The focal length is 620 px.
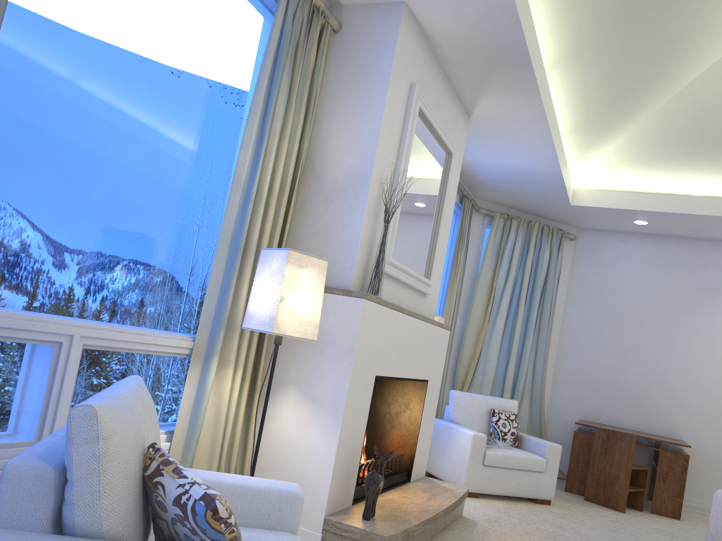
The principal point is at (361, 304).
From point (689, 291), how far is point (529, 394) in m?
1.78

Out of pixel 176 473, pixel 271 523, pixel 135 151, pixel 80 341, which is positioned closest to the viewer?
pixel 176 473

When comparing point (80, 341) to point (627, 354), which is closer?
point (80, 341)

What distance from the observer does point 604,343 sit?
6.13 metres

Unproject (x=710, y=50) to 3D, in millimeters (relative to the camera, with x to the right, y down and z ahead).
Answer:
(2387, -1735, 4267)

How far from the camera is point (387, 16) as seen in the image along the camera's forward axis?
2.90 m

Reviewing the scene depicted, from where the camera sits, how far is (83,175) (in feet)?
6.42

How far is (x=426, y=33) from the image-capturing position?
3125mm

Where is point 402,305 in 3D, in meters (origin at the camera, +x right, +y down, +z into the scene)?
(0.23, 0.01, 3.43)

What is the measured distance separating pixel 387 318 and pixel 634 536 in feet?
8.30

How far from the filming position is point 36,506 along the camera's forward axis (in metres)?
1.17

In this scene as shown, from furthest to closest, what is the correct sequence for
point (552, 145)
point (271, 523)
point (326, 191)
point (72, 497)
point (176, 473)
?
point (552, 145) → point (326, 191) → point (271, 523) → point (176, 473) → point (72, 497)

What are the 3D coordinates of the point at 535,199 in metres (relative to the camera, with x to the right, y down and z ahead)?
(1.57, -0.95, 5.63)

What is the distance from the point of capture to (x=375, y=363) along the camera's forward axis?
2904mm

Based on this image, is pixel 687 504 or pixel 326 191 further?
pixel 687 504

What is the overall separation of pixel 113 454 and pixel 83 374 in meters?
0.92

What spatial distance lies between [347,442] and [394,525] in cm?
41

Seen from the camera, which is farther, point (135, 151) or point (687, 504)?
point (687, 504)

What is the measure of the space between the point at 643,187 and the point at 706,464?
8.45 feet

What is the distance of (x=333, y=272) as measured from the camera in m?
2.83

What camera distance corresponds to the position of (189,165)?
2392 mm

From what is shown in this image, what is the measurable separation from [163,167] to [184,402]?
89 cm

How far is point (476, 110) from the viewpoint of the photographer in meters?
3.94
